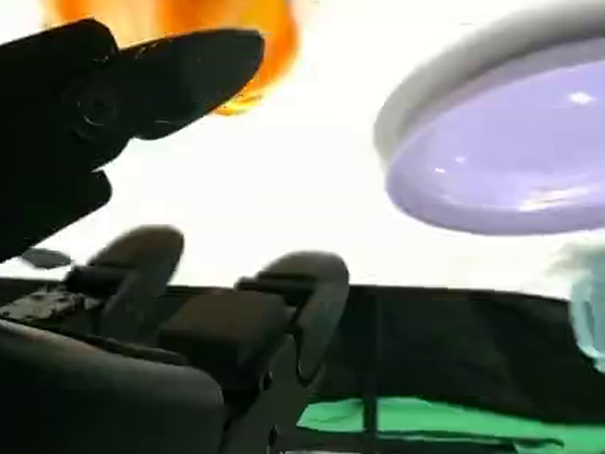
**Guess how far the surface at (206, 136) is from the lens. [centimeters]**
Roughly 33.3 centimeters.

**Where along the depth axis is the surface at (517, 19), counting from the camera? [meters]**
Roughly 0.256 meters.

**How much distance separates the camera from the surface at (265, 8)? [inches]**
Roughly 8.5 inches.

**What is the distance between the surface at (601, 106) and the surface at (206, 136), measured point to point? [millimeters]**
Roughly 209 millimeters.

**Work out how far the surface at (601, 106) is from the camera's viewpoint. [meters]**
Roughly 0.318 meters.

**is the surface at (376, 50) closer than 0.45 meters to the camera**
Yes.

